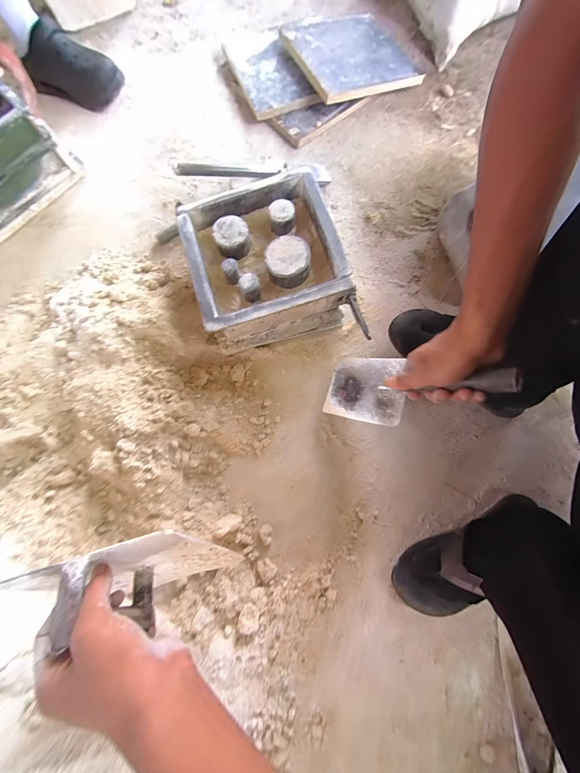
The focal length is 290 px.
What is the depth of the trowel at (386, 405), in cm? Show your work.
Edges: (329, 386), (519, 391)
Physical size ≈ 27.0 cm
Apparent size = √((519 - 329)² + (391 - 386)²) = 190 px
Distance from the camera = focal length · physical size / apparent size = 290 · 27.0 / 190 = 41.2 cm
